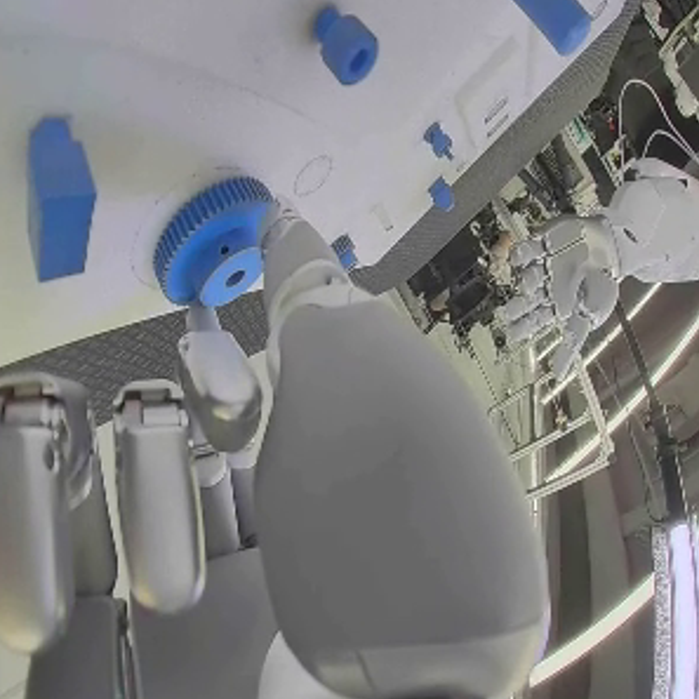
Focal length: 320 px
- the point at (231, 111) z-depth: 0.087 metres.
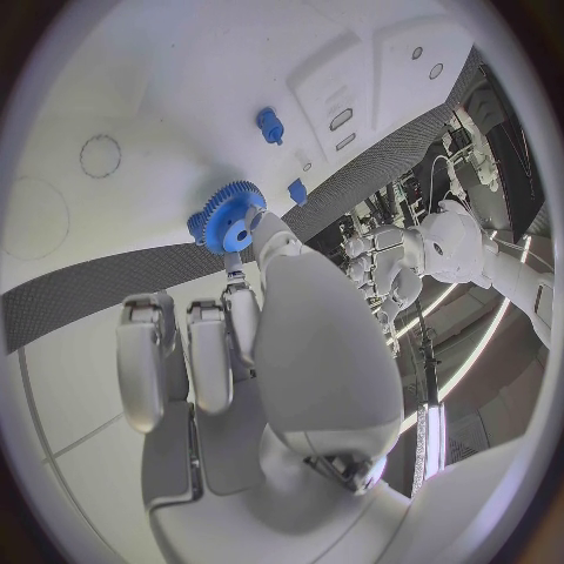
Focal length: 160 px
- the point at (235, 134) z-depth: 0.088 metres.
